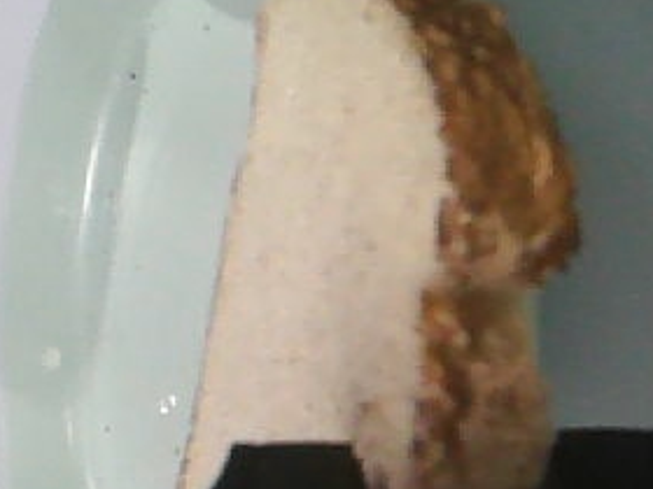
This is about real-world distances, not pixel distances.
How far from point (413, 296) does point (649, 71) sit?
56mm

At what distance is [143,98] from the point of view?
27.6 centimetres

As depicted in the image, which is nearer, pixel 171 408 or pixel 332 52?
pixel 332 52

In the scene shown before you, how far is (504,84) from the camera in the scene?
0.393 ft

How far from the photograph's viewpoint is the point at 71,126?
0.937 ft

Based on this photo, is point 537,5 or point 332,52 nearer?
point 332,52

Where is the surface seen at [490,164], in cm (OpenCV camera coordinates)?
(1.7, -0.8, 11.4)

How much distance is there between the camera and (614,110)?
0.507 ft

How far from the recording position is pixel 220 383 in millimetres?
172

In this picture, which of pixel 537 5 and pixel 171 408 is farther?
pixel 171 408

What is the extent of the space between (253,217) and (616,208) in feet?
0.168

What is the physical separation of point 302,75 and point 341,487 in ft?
0.205

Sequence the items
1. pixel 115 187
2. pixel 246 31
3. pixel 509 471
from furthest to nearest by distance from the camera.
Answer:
pixel 115 187, pixel 246 31, pixel 509 471

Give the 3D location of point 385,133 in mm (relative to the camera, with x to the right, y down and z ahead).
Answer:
(7, -12, 126)

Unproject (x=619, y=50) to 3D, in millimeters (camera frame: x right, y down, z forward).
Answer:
(40, -27, 154)

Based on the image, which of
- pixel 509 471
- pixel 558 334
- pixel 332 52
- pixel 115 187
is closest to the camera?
pixel 509 471

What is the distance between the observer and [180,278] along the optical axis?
25.9 cm

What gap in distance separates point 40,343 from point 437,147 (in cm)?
19.9

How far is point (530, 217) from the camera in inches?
4.52

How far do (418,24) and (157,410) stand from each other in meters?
0.161

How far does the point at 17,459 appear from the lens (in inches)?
11.38

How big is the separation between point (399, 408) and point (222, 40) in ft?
0.482

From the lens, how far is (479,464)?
0.111 m
